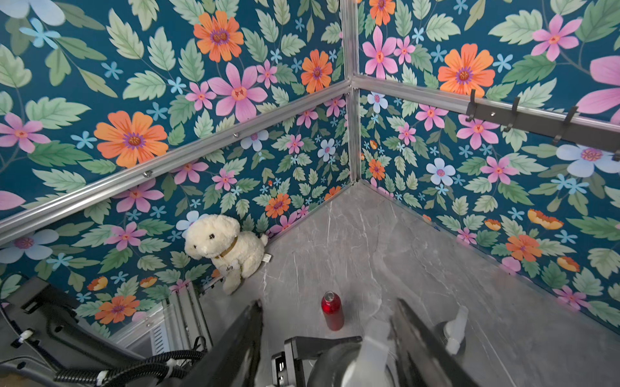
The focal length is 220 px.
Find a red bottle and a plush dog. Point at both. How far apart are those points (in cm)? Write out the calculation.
Red bottle: at (332, 311), depth ~ 49.7 cm
Plush dog: at (224, 247), depth ~ 62.3 cm
Gap across the image ~ 31.8 cm
Depth gap = 62.3 - 49.7 = 12.6 cm
Total distance = sqrt(gap across the image**2 + depth gap**2) = sqrt(31.8**2 + 12.6**2) = 34.2 cm
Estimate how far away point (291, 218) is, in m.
0.87
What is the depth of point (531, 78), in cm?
41.3
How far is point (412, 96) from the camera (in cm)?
60.0
